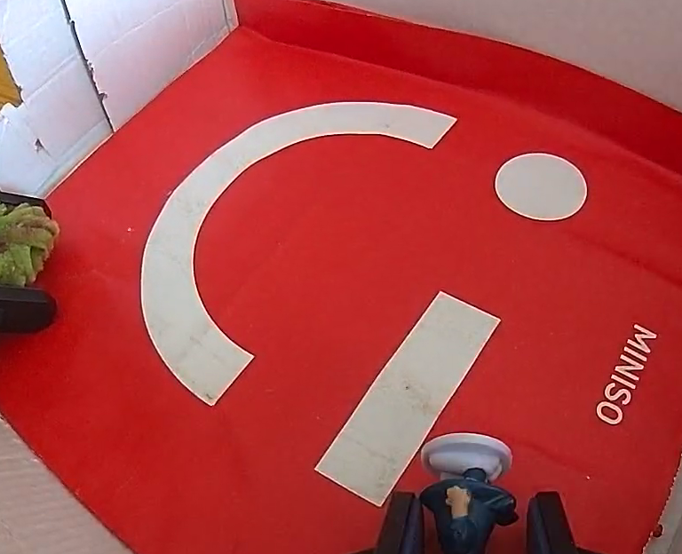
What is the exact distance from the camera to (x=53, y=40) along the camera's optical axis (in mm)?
195

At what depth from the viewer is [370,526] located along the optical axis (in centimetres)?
12.5

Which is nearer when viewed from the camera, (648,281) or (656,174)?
(648,281)

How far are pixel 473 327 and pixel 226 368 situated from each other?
74 millimetres

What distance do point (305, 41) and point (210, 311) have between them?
5.72 inches

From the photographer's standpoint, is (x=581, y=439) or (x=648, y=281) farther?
(x=648, y=281)

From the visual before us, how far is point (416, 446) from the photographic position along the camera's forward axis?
0.446 feet

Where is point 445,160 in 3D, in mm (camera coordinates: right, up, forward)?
(37, 44, 197)

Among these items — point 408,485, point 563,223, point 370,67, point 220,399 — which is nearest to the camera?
point 408,485

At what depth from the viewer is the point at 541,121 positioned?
0.650 ft

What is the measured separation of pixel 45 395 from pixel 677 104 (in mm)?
234

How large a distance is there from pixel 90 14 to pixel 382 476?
8.55 inches

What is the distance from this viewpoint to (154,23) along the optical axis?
23.2 centimetres

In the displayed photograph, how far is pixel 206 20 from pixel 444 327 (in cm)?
20.7

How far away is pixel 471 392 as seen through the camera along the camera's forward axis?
0.143 m

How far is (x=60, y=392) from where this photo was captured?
16.2 centimetres

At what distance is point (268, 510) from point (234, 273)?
7.8cm

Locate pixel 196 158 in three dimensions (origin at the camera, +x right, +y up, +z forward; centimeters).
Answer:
(-6.0, 4.9, 21.6)

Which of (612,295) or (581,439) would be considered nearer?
(581,439)

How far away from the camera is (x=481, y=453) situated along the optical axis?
0.368ft

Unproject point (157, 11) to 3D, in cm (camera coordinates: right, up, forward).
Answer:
(-9.3, 12.7, 23.0)

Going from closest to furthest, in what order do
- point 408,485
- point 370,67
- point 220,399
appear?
point 408,485, point 220,399, point 370,67

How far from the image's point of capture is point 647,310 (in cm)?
14.9
